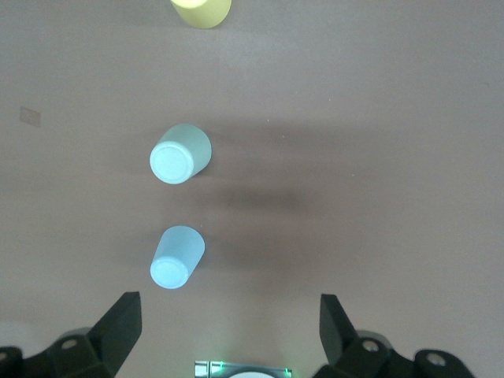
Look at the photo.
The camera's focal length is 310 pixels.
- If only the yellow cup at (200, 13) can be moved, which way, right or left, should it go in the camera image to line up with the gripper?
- right
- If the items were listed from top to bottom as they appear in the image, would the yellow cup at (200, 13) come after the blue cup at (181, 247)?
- no
